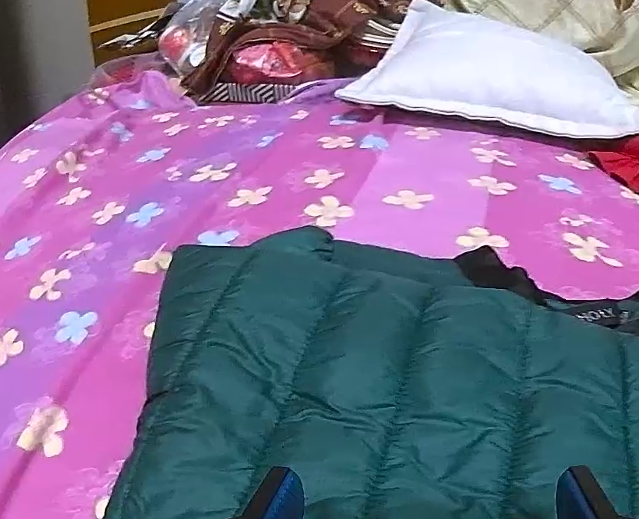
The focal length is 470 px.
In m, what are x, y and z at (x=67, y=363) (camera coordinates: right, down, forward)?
(-0.176, 0.060, 0.286)

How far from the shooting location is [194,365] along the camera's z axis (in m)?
0.20

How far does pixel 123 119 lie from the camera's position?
2.207ft

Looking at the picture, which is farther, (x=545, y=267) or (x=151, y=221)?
(x=151, y=221)

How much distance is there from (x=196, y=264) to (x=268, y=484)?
0.558 feet

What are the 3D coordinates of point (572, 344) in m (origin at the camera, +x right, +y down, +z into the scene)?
(0.118, 0.037, 0.195)

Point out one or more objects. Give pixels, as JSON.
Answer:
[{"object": "pink bed", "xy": [10, 313]}]

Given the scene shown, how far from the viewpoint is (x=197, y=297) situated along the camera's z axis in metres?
0.23

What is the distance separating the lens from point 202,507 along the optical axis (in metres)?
0.15

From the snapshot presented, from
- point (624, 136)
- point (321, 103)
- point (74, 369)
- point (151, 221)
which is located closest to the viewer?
point (74, 369)

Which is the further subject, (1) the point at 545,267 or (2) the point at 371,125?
(2) the point at 371,125

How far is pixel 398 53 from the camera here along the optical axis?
2.027 ft

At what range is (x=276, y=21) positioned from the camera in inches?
31.43

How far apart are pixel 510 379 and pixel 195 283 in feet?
0.53

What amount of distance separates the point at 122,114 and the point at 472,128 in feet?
1.71

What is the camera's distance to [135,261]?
372 millimetres

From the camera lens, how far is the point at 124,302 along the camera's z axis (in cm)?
33.1

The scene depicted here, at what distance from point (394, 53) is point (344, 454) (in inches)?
25.35
